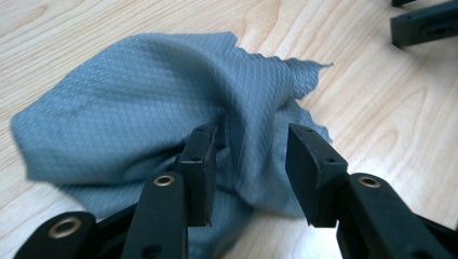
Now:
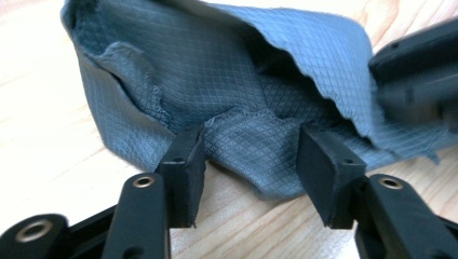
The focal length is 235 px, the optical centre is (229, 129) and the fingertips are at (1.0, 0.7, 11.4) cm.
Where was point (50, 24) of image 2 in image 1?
out of view
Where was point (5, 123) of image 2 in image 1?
out of view
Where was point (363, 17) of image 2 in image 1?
[242, 28]
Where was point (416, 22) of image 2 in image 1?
[291, 31]
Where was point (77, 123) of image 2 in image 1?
out of view
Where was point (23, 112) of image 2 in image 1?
out of view
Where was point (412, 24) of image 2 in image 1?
[286, 34]
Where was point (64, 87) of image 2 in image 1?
out of view
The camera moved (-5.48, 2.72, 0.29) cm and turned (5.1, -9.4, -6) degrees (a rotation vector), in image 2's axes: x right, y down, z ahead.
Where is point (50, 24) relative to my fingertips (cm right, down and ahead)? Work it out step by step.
Match in image 1: out of view, so can't triangulate
Depth ≈ 16.4 cm
Right of the camera ≈ -12.6 cm
Down from the camera ≈ -7.5 cm
Offset = (right, down, depth) - fingertips = (-12.6, -7.5, 16.4) - (1.0, 0.7, 11.4) = (-13.6, -8.2, 5.0) cm
Between the fingers? no
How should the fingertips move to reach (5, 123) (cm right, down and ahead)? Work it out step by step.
Match in image 1: out of view, so can't triangulate
Depth ≈ 12.1 cm
Right of the camera = (x - centre x) · depth / focal length = (5 - 229) · 12.1 / 235 = -11.5 cm
Down from the camera = (y - centre y) · depth / focal length = (123 - 129) · 12.1 / 235 = -0.3 cm
Offset = (right, down, depth) - fingertips = (-11.5, -0.3, 12.1) - (1.0, 0.7, 11.4) = (-12.5, -1.0, 0.7) cm
Between the fingers? no
